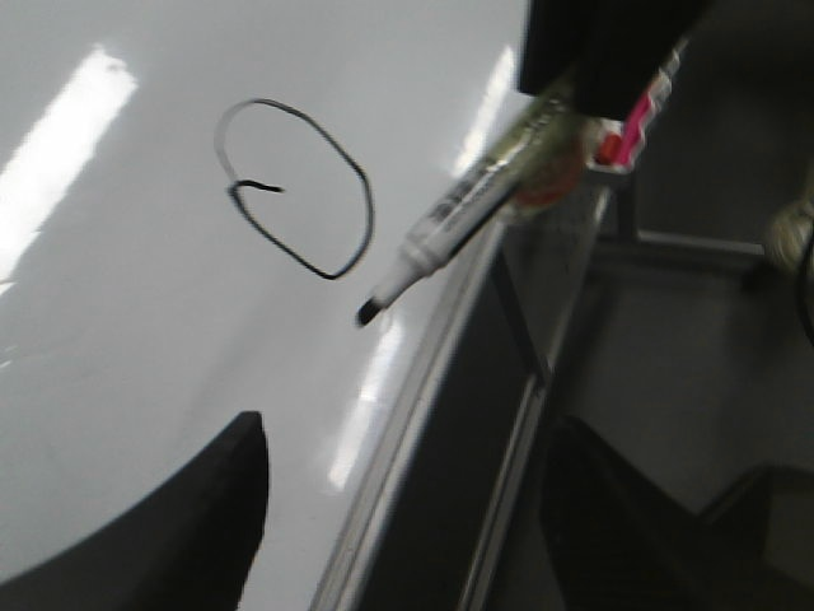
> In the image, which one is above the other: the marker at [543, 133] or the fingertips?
the marker at [543, 133]
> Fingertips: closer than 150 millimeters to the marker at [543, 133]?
yes
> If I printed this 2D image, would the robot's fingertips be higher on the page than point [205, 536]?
yes
